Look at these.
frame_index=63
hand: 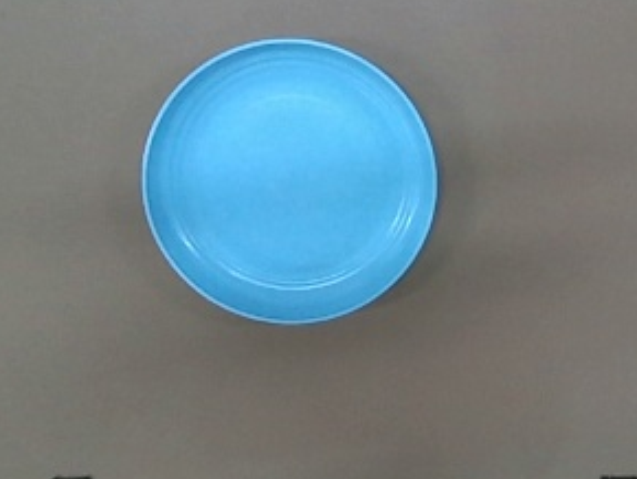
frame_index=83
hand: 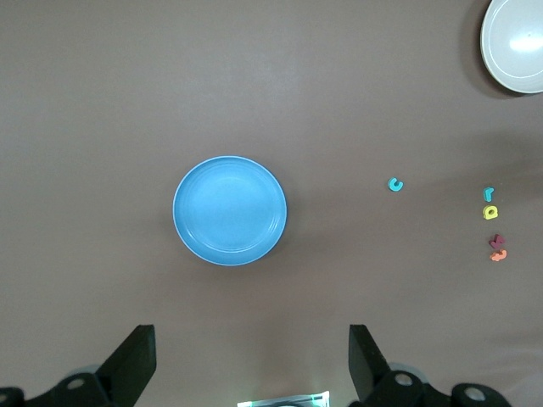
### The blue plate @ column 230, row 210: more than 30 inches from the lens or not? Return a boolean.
False

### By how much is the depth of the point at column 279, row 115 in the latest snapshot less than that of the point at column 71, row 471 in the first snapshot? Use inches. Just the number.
4.4

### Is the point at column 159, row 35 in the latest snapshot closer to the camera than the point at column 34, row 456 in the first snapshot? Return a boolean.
True

